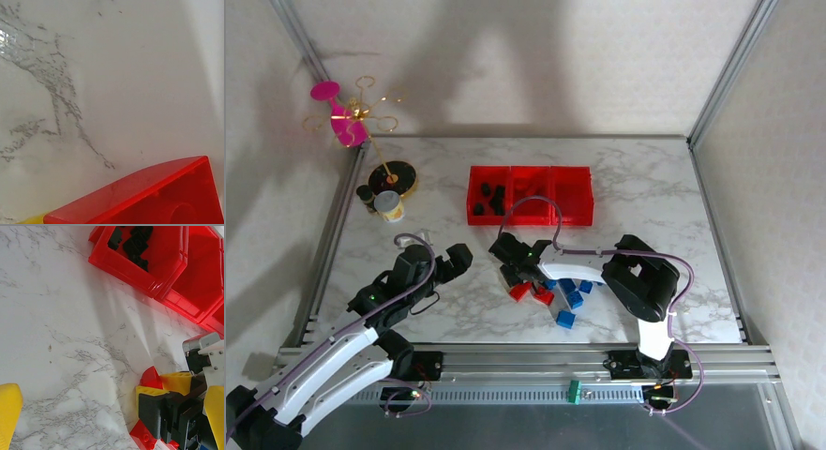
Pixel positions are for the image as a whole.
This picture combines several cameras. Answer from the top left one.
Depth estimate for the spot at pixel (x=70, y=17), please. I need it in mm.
97
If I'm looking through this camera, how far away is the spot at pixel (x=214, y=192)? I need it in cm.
8.4
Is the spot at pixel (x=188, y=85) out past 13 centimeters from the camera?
No.
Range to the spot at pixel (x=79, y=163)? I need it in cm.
9.7
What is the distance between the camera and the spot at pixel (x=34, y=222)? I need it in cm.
8.5
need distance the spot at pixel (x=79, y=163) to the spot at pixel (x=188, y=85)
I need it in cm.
4.5
